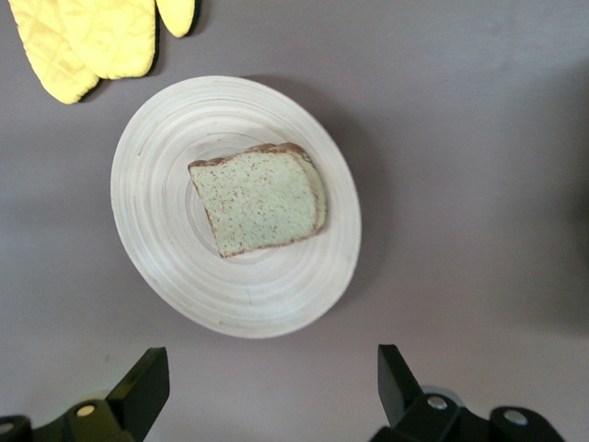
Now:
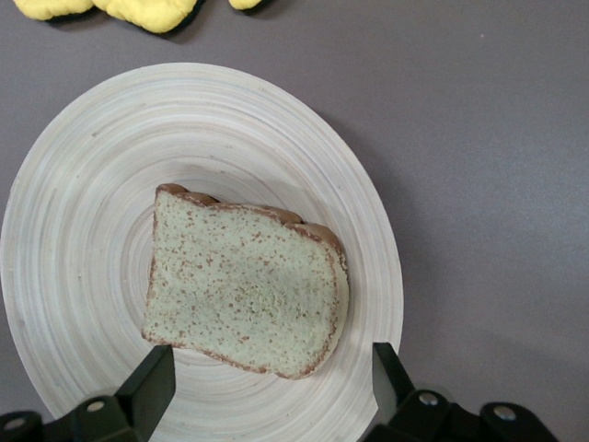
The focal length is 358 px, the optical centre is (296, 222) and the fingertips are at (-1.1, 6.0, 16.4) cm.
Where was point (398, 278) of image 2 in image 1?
[337, 152]
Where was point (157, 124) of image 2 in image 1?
[170, 130]
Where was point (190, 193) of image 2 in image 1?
[207, 161]
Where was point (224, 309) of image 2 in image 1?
[256, 217]
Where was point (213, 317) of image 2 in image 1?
[252, 225]
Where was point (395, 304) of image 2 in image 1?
[343, 167]
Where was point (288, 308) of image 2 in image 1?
[288, 198]
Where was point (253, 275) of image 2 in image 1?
[262, 189]
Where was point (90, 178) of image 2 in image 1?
[149, 180]
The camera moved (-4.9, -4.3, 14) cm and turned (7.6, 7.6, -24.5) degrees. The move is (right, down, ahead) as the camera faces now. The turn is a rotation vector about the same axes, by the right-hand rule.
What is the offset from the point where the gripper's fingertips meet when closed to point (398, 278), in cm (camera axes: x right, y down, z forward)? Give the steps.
In image 1: (337, 152)
Lens distortion: small
Corrected for the turn = (337, 152) rotated by (-7.6, -7.6, 24.5) degrees = (305, 212)
Parallax in x = 305 − 398 = -93 px
Pixels from centre = 305 − 296 = 9 px
Depth = (focal length × move right − pixels from centre × move ahead) ÷ parallax = (358 × (-4.9) − 9 × 14) ÷ (-93) = (-1754.2 − 126) ÷ (-93) = -1880.2 ÷ (-93) = 20.2 cm
Right of the camera = (x − centre x) × depth ÷ focal length = (398 − 296) × 20.2 ÷ 358 = 5.8 cm
Down from the camera = (y − centre y) × depth ÷ focal length = (278 − 222) × 20.2 ÷ 358 = 3.2 cm
Offset = (right, down, depth) − fingertips = (5.8, 3.2, 20.2) − (-1.1, 6.0, 16.4) = (6.9, -2.8, 3.8) cm
Would the fingertips close on that exact spot? no
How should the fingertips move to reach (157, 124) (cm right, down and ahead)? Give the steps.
In image 1: (170, 130)
Lens distortion: small
Corrected for the turn = (170, 130) rotated by (-7.6, -7.6, 24.5) degrees = (162, 121)
Parallax in x = 162 − 157 = 5 px, too small to triangulate
Estimated depth ≈ 24.4 cm
Right of the camera = (x − centre x) × depth ÷ focal length = (157 − 296) × 24.4 ÷ 358 = -9.5 cm
Down from the camera = (y − centre y) × depth ÷ focal length = (124 − 222) × 24.4 ÷ 358 = -6.7 cm
Offset = (right, down, depth) − fingertips = (-9.5, -6.7, 24.4) − (-1.1, 6.0, 16.4) = (-8.4, -12.7, 8.0) cm
Would the fingertips close on that exact spot? no
